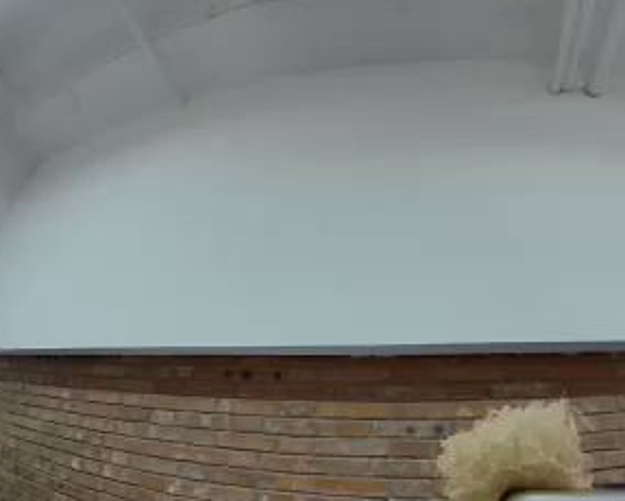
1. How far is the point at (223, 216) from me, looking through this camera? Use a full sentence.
Relative to the camera, the point at (223, 216) sits at a depth of 140.4 cm.
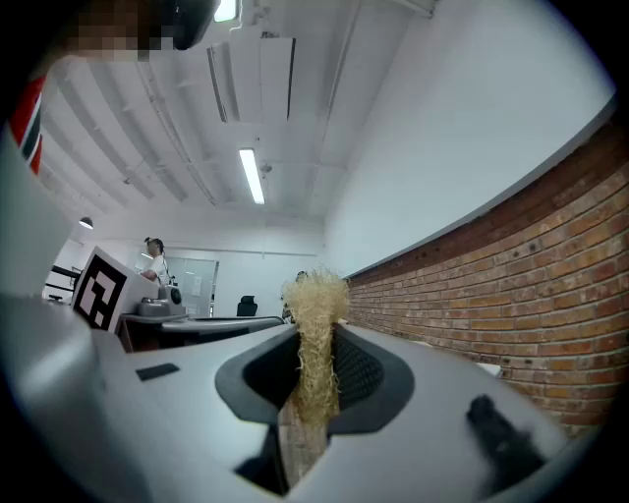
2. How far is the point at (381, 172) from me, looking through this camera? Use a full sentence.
Relative to the camera, the point at (381, 172) sits at a depth of 123.0 cm.
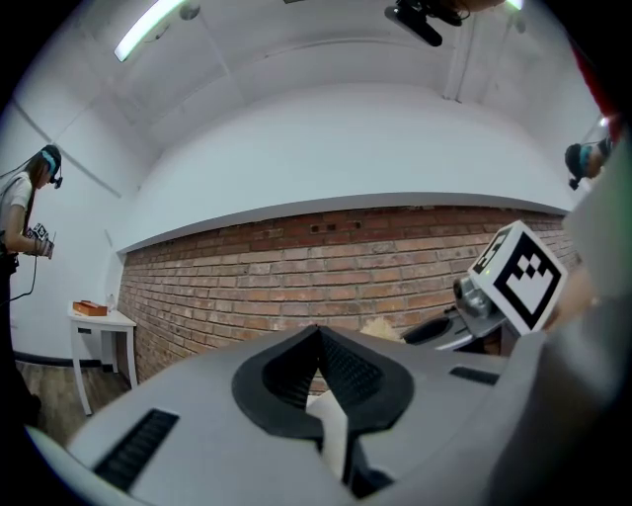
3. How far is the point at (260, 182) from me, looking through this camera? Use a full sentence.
Relative to the camera, the point at (260, 182) sits at a depth of 65.2 cm.
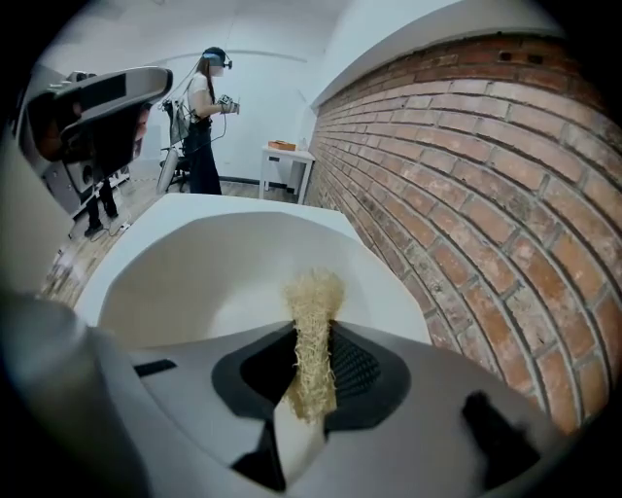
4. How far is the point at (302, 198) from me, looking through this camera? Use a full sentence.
Relative to the camera, the point at (302, 198) sits at a depth of 189.7 cm.
